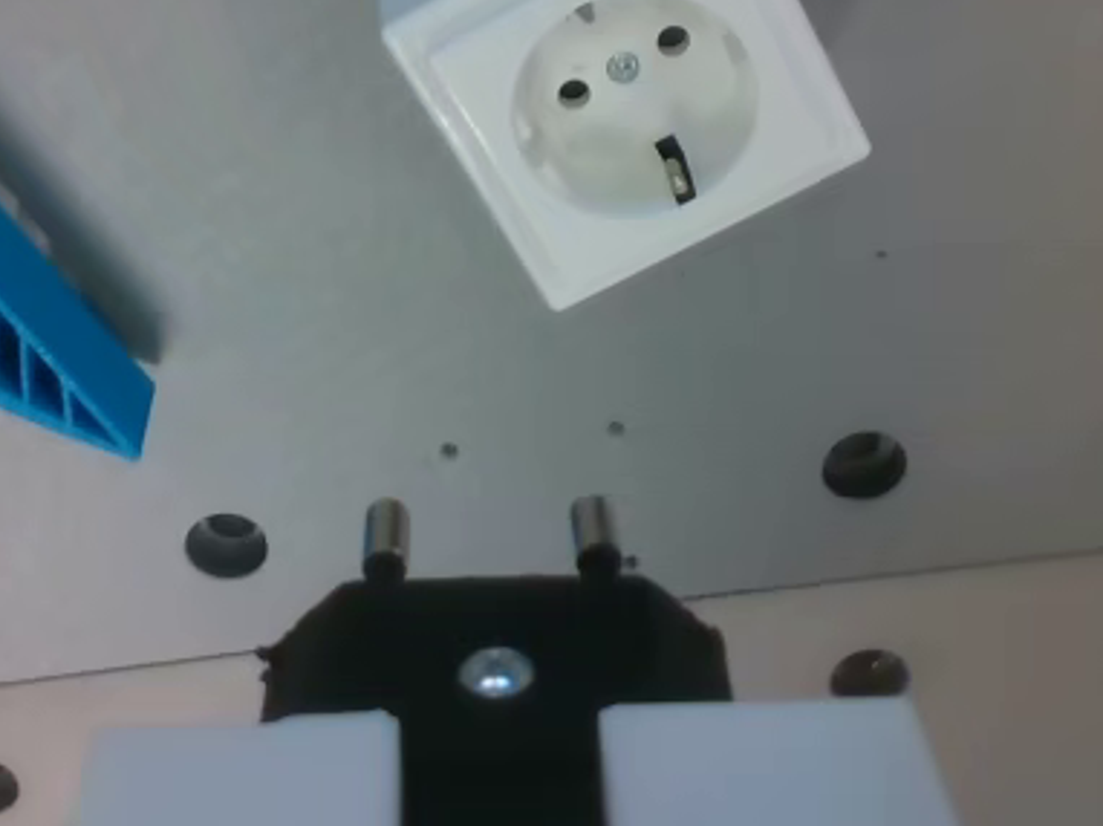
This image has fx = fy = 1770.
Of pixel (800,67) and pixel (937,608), pixel (937,608) is lower.
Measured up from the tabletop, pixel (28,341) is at 3.4cm.
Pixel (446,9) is 4.4cm above the tabletop.
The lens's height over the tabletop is 31.0cm.
